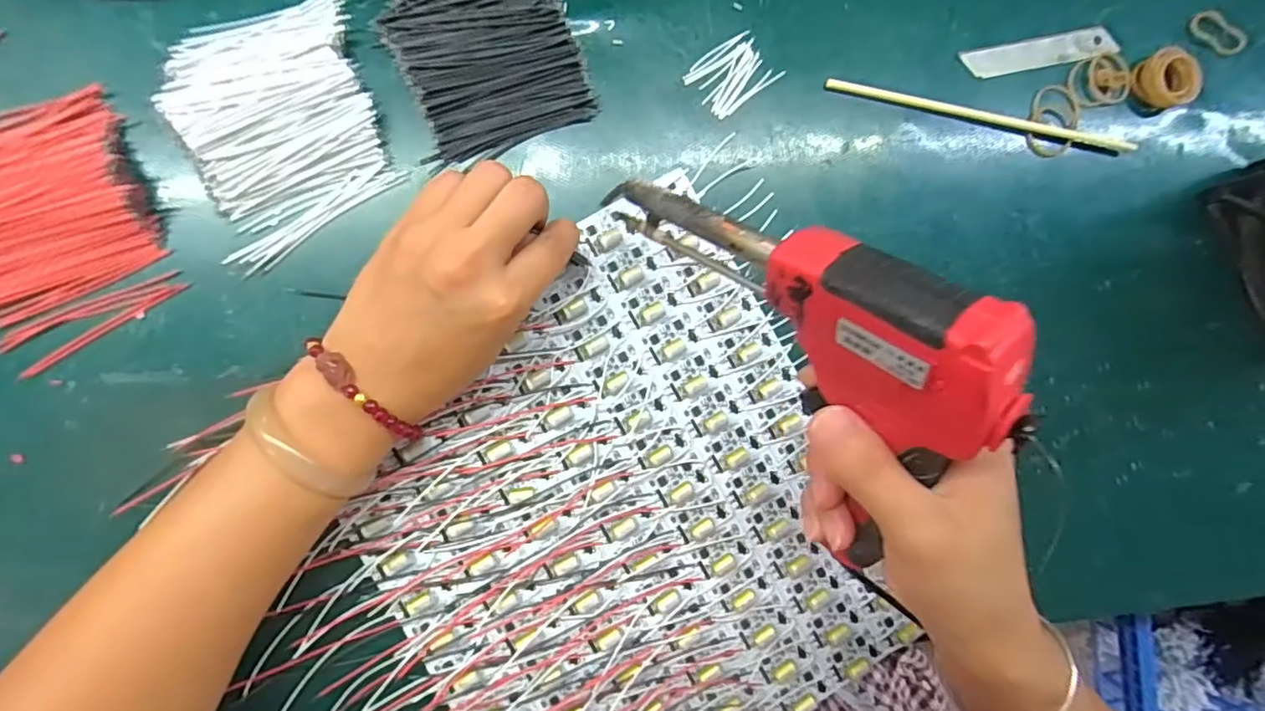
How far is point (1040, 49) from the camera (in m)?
0.357
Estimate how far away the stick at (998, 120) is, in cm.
35.3
